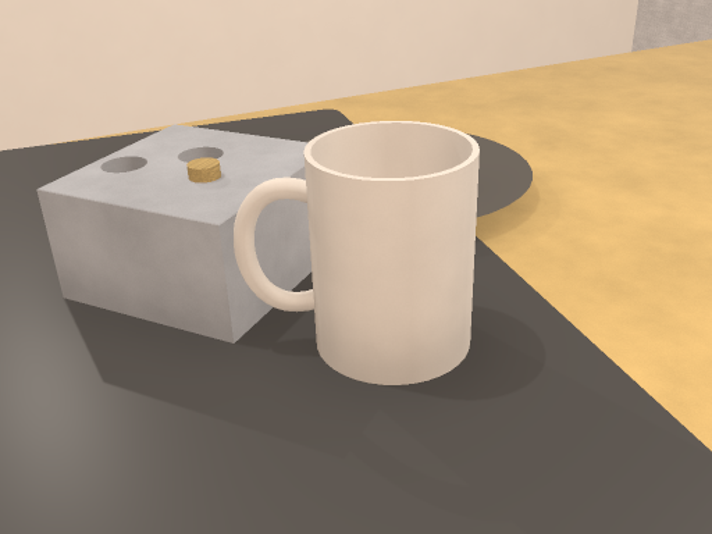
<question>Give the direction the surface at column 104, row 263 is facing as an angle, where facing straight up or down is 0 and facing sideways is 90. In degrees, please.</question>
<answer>90</answer>
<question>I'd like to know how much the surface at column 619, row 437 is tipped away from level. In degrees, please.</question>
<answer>0</answer>
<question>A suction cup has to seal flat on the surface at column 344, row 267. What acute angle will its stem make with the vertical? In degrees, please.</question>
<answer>90</answer>
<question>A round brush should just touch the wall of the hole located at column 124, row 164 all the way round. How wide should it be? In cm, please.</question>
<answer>2.6</answer>
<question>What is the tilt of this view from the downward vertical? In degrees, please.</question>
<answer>61</answer>
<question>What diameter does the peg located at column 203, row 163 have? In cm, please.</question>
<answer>1.8</answer>
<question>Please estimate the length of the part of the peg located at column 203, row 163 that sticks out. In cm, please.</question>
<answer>0.8</answer>
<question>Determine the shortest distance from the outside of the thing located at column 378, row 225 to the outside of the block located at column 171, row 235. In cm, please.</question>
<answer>0.5</answer>
